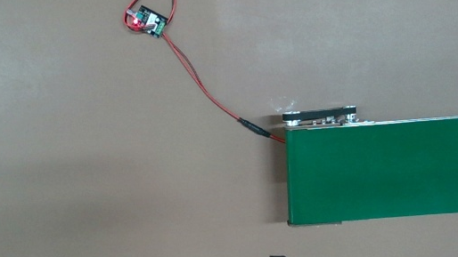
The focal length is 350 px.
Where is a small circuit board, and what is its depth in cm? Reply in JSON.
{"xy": [151, 20], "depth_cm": 55.3}
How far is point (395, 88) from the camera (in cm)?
57.2
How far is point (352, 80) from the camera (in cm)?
57.1
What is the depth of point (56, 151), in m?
0.594
